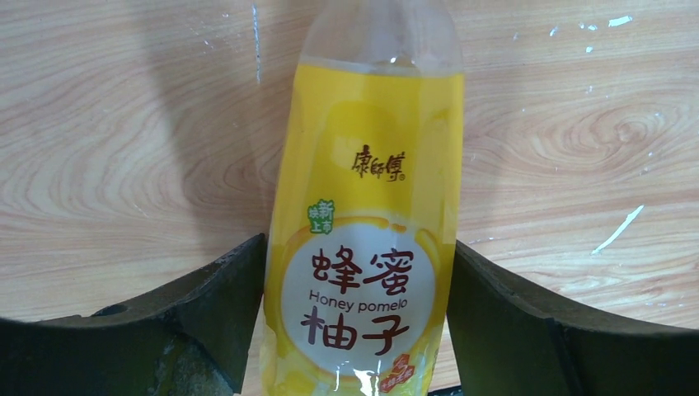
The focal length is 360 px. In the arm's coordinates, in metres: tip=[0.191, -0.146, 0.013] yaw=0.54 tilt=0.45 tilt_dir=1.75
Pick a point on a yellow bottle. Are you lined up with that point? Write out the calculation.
Yellow bottle: pixel (363, 231)
Where the gripper would land: (352, 243)
Gap right in the picture: about -0.003 m
Gap up in the picture: about 0.028 m
Picture right, in the arm's axes = (cos(yaw), sin(yaw)) = (cos(0.54), sin(0.54)) = (0.858, 0.514)
Picture up, in the arm's axes = (-sin(yaw), cos(yaw)) = (-0.514, 0.858)
Move = gap right * picture right + gap up * picture up = -0.003 * (0.858, 0.514) + 0.028 * (-0.514, 0.858) = (-0.017, 0.022) m
Goal = tip + move = (0.191, -0.146) + (-0.017, 0.022) = (0.174, -0.124) m
Length of the move = sqrt((-0.017)^2 + 0.022^2) = 0.028 m
Lined up (within 0.02 m)? 0.028 >= 0.02, so no
